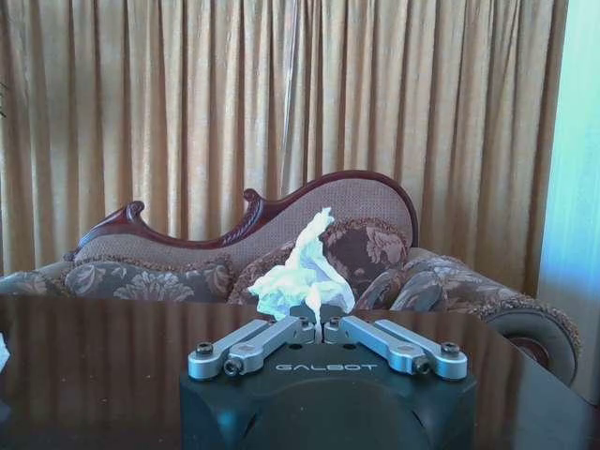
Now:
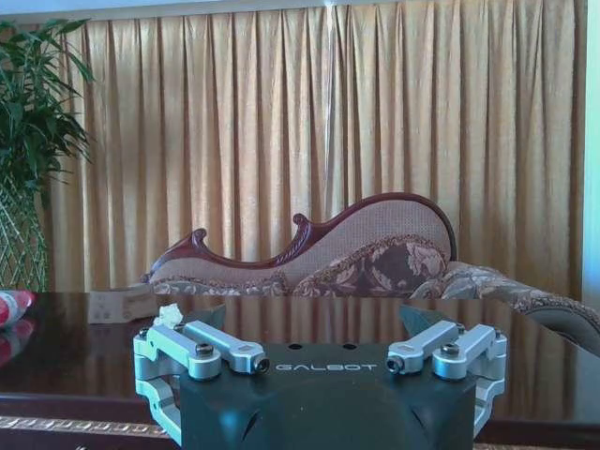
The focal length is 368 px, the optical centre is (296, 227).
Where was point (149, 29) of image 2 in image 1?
out of view
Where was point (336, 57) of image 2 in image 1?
[301, 14]
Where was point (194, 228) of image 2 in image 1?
[134, 199]
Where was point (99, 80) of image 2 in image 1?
[18, 16]
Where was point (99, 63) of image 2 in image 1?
out of view
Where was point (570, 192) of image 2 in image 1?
[533, 179]
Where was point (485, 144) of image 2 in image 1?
[453, 124]
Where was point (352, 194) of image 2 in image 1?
[312, 170]
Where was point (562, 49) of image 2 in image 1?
[538, 26]
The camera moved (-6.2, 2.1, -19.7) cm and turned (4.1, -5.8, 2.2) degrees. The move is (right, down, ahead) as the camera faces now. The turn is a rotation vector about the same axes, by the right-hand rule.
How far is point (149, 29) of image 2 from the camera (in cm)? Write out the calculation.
Same point in image 1: out of view, so can't triangulate
Depth: about 252.6 cm
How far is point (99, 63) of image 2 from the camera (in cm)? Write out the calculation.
Same point in image 1: out of view, so can't triangulate
Depth: about 256.6 cm
